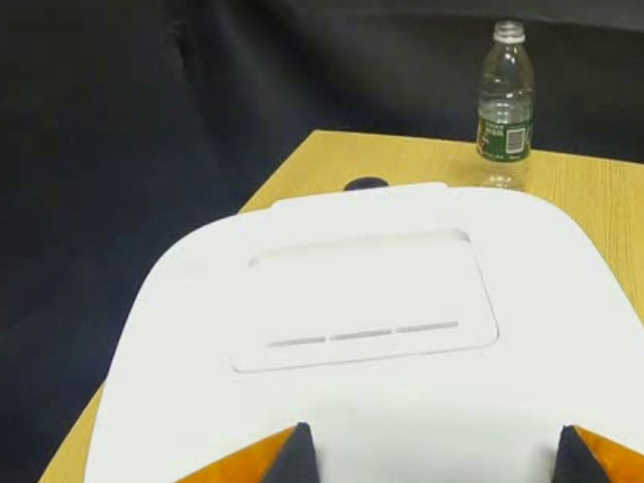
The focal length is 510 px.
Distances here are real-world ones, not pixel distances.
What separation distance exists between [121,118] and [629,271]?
68.8cm

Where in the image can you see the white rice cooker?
[396,369]

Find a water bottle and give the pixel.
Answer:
[504,99]

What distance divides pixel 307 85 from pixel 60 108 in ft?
1.192

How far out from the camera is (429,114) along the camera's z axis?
2.174 ft

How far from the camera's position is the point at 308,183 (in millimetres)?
569

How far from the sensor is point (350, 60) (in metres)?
0.656

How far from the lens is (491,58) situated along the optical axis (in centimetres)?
40.9

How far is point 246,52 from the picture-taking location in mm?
710

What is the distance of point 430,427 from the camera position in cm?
15.5

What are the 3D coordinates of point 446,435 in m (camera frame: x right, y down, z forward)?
(0.038, 0.074, 0.151)

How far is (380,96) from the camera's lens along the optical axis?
0.673 metres

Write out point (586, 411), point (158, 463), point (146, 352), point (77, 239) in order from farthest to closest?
point (77, 239) → point (146, 352) → point (158, 463) → point (586, 411)

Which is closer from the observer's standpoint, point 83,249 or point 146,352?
point 146,352

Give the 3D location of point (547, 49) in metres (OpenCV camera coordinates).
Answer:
(0.270, -0.283, 0.541)

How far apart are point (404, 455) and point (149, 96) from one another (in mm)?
704

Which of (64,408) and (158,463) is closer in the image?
(158,463)

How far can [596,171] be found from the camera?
51.7 centimetres
